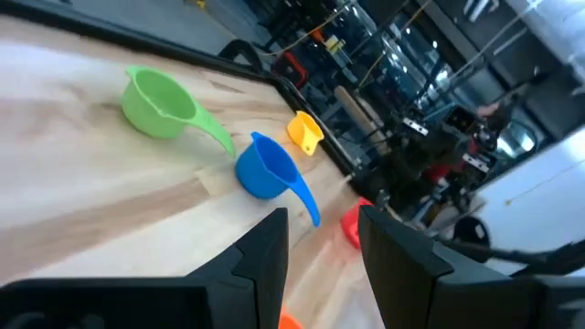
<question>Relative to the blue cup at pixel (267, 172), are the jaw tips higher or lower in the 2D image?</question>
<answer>lower</answer>
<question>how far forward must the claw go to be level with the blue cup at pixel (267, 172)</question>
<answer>234 mm</answer>
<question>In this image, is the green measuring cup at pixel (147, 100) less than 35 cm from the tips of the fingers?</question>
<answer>yes</answer>
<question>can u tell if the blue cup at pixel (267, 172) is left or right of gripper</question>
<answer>left</answer>
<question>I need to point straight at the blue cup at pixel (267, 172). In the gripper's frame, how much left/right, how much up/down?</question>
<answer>left by 44 mm; down by 70 mm</answer>
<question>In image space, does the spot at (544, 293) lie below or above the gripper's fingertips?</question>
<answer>below</answer>
